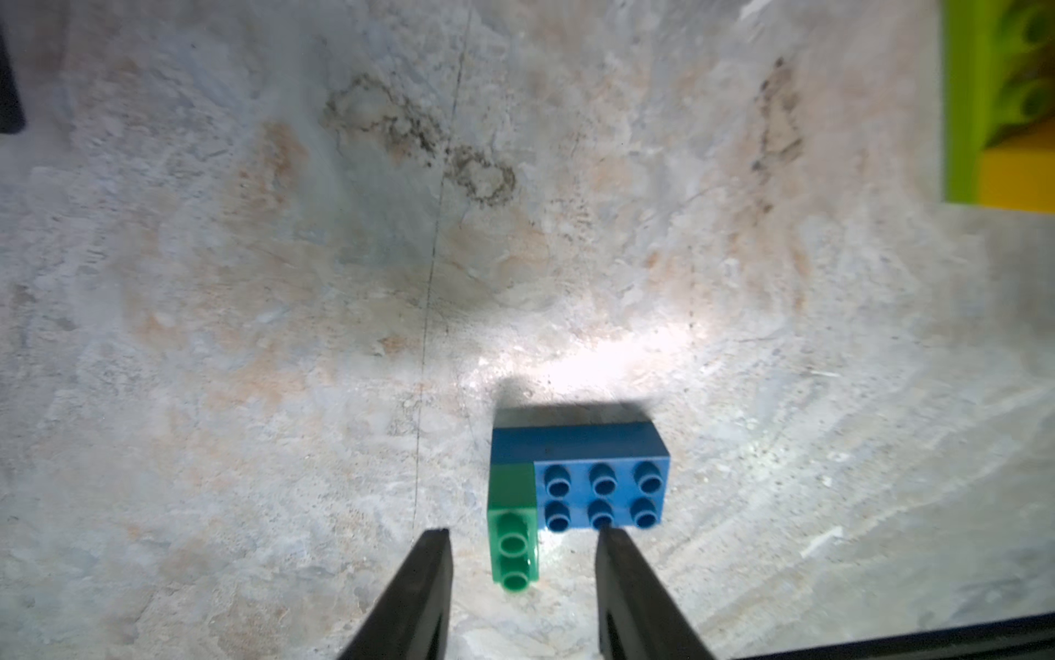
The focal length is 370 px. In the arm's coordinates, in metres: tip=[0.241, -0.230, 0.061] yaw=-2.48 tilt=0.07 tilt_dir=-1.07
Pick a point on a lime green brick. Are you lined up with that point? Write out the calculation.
Lime green brick: at (511, 489)
Where the gripper would land: (519, 415)
Error right in the image ~ -0.003 m
Error up in the image ~ -0.008 m
Image right, in the arm's axes = (cos(yaw), sin(yaw)) = (cos(-2.48), sin(-2.48)) = (-0.789, -0.614)
Image up, in the arm's axes = (-sin(yaw), cos(yaw)) = (0.614, -0.789)
Move = error right * image right + error up * image up = -0.003 * (-0.789, -0.614) + (-0.008) * (0.614, -0.789) = (-0.003, 0.008) m
Goal = tip + move = (0.241, -0.230) + (-0.003, 0.008) = (0.238, -0.222) m
Length of the move = sqrt((-0.003)**2 + 0.008**2) = 0.009 m
Lined up (within 0.02 m)? 0.009 < 0.02, so yes
